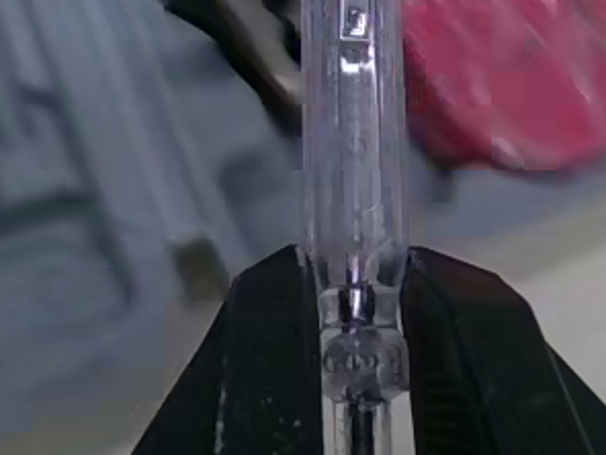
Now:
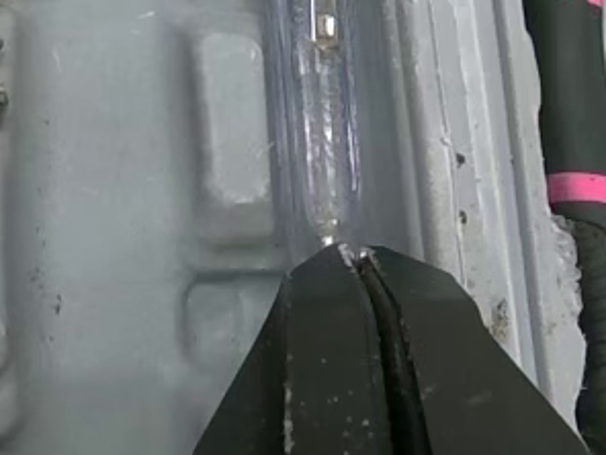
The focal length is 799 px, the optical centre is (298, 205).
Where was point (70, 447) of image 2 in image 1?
out of view
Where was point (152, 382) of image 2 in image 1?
out of view
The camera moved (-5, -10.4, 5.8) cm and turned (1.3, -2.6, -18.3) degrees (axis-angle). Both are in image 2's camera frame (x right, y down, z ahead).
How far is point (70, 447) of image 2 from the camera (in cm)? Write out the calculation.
Match in image 1: out of view, so can't triangulate
Depth by eye ≈ 9.4 cm
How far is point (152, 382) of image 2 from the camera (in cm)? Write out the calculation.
Match in image 1: out of view, so can't triangulate
Depth by eye ≈ 9.8 cm
